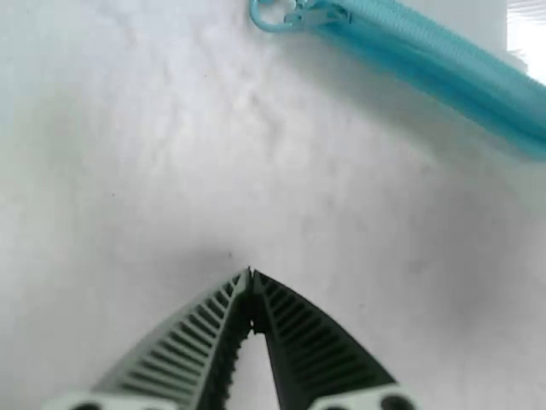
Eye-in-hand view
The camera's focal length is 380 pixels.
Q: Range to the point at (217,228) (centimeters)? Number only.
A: 17.1
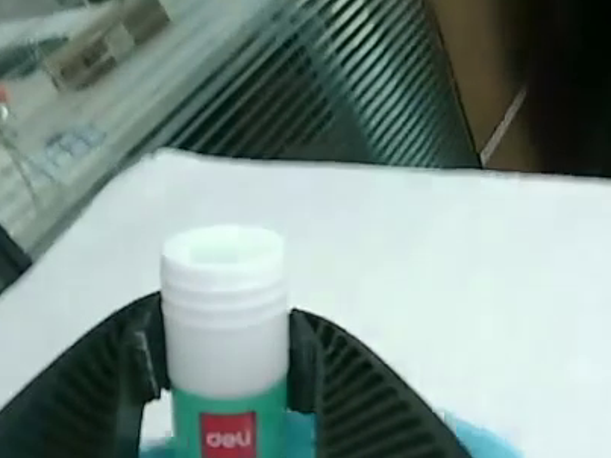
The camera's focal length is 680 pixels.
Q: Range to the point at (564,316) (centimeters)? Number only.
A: 37.9
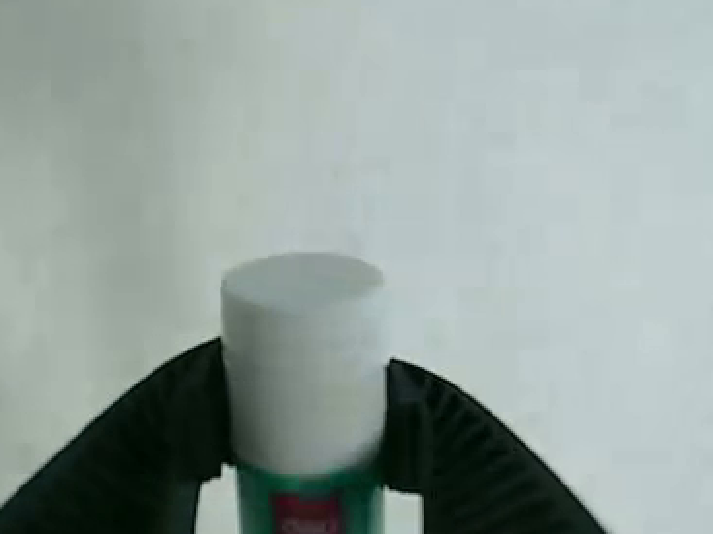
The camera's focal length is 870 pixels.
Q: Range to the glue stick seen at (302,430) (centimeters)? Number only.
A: 12.1
